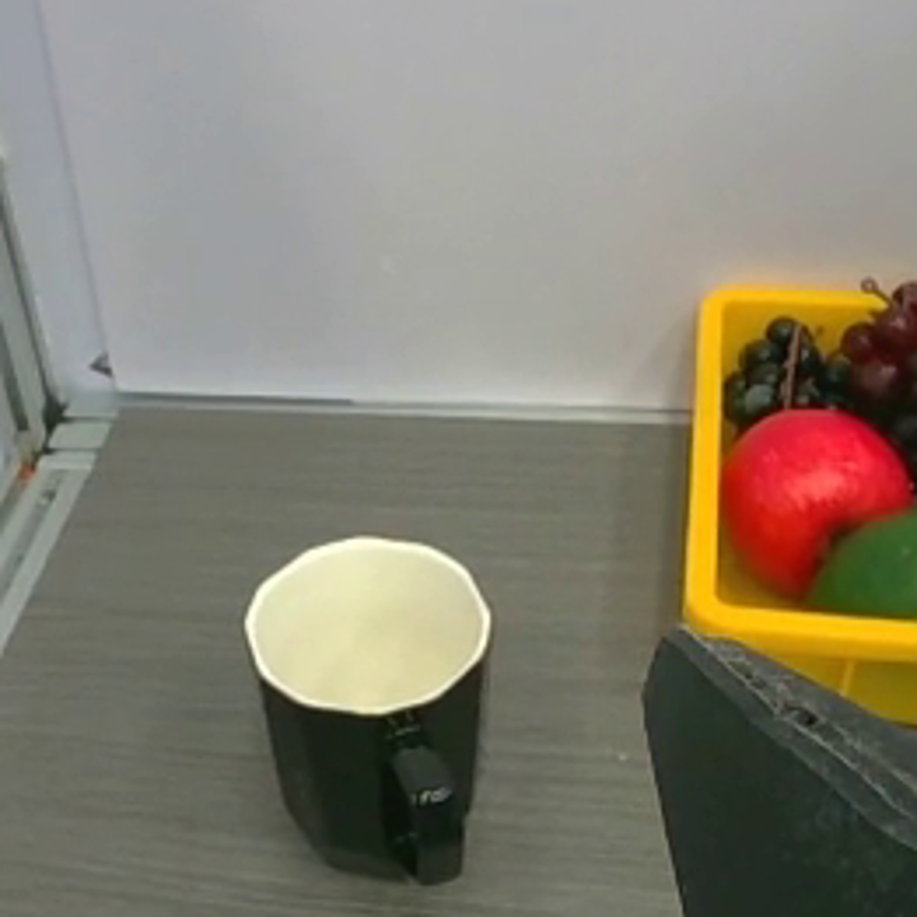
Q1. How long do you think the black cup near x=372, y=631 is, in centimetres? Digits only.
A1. 12.1

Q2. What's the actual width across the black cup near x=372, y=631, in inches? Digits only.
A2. 2.8

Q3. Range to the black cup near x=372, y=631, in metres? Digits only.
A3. 0.504

